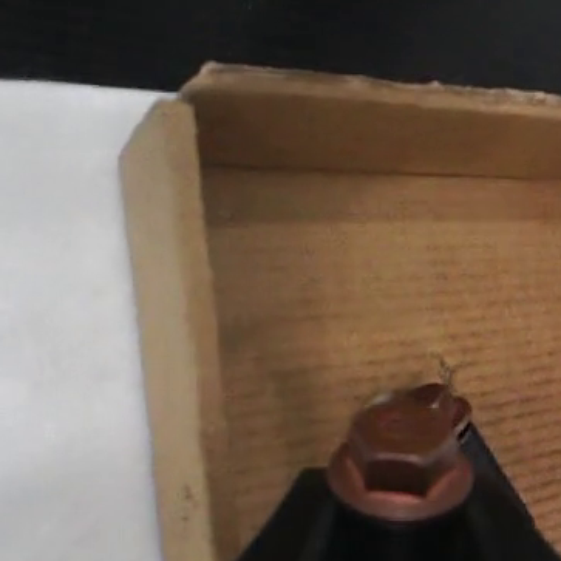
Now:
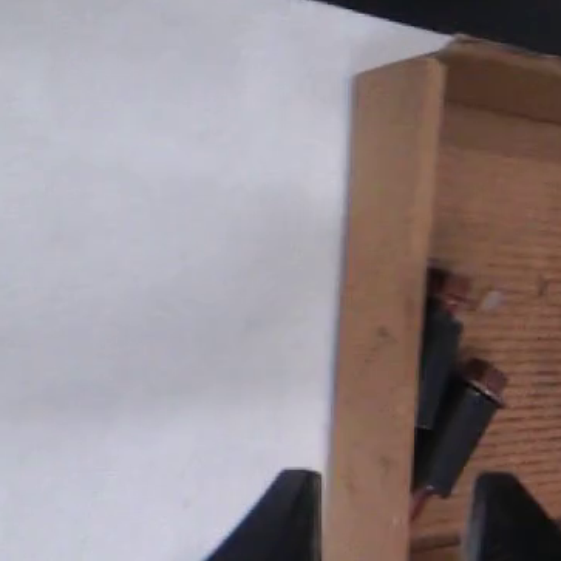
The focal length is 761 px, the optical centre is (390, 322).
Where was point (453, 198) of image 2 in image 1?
[294, 287]
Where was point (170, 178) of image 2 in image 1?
out of view
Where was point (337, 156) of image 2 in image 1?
[109, 263]
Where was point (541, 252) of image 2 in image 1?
[435, 333]
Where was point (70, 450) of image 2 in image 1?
out of view
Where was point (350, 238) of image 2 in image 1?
[145, 367]
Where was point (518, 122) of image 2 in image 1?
[363, 181]
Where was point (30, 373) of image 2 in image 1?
out of view
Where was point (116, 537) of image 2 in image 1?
out of view
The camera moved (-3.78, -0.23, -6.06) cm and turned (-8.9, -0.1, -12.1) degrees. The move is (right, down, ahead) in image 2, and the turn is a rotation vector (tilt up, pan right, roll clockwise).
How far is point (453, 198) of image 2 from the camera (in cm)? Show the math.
Same point in image 1: (294, 287)
Lens distortion: small
Without the rotation = (294, 287) rotated by (8.9, 0.1, 12.1) degrees = (316, 148)
Parallax in x = 316 − 453 = -137 px
Pixels from centre = 316 − 390 = -74 px
Depth = (focal length × move right − pixels from centre × move ahead) ÷ parallax = (761 × (-3.78) − (-74) × (-6.06)) ÷ (-137) = (-2876.58 − 448.44) ÷ (-137) = -3325.02 ÷ (-137) = 24.3 cm
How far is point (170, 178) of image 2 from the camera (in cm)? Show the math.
Same point in image 1: out of view, so can't triangulate
Estimated depth ≈ 19.3 cm
